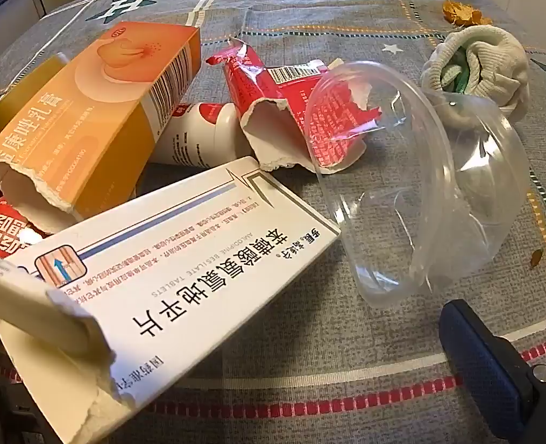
Q: Depth of the spot at pixel column 215, row 45 from the viewer? Measure in cm.
A: 22.4 cm
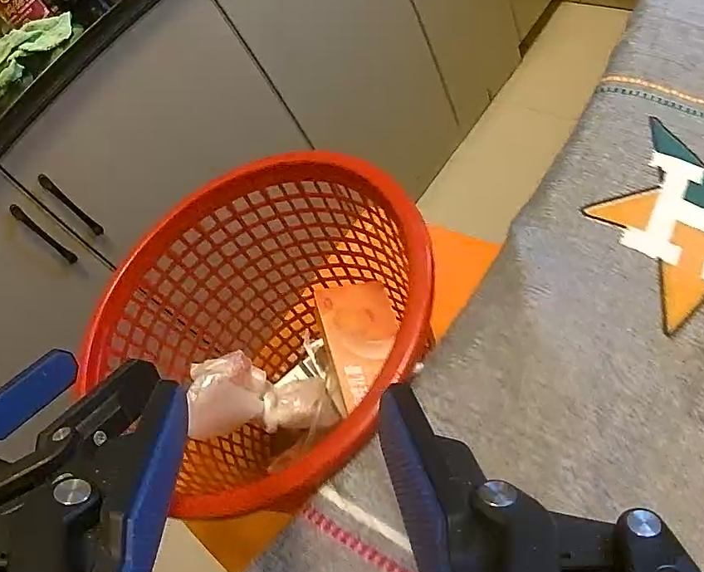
Q: Depth of the spot at pixel column 179, row 195 from the viewer? Measure in cm.
A: 74.2 cm
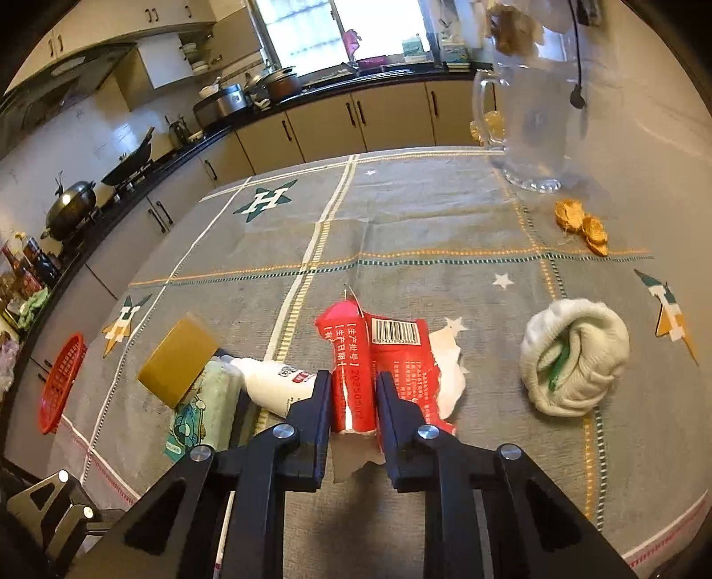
Q: Depth of the spot at pixel column 370, row 422 from the viewer? Measure in cm.
A: 10.3 cm
